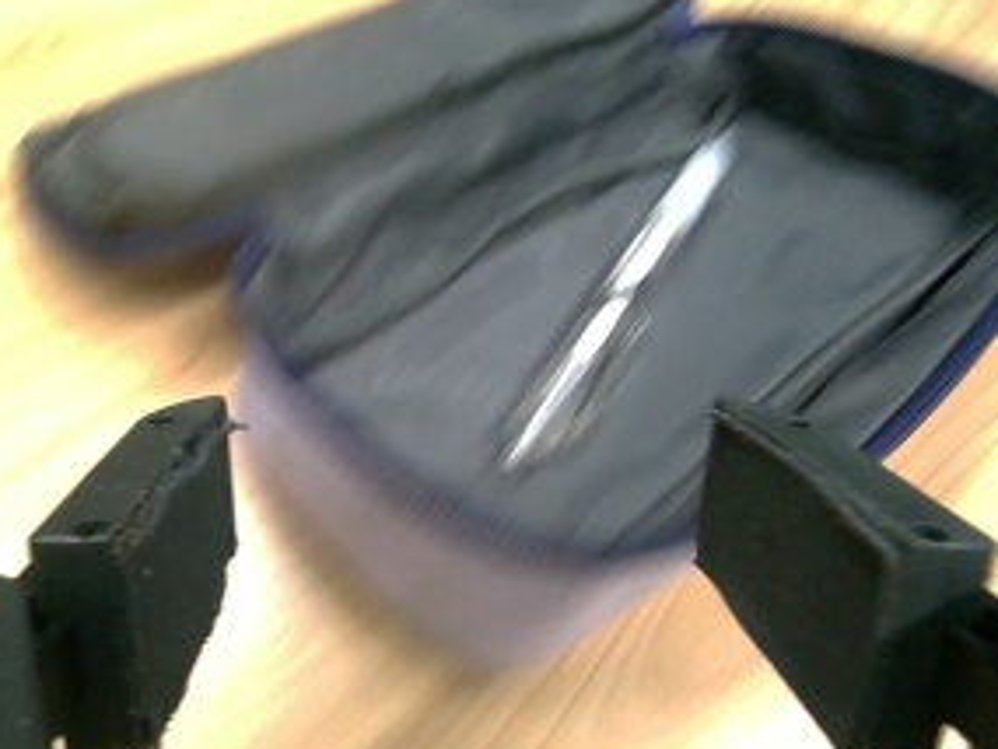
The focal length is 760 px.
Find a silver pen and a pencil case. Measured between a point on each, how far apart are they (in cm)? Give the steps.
Silver pen: at (548, 421), depth ~ 19.5 cm
Pencil case: at (432, 155), depth ~ 20.5 cm
Offset in the image plane ~ 7.7 cm
Depth offset = 20.5 - 19.5 = 1.0 cm
Total distance = sqrt(offset in the image plane**2 + depth offset**2) = sqrt(7.7**2 + 1.0**2) = 7.8 cm
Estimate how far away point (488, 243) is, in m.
0.22
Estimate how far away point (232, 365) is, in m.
0.20
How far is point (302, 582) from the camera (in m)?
0.17
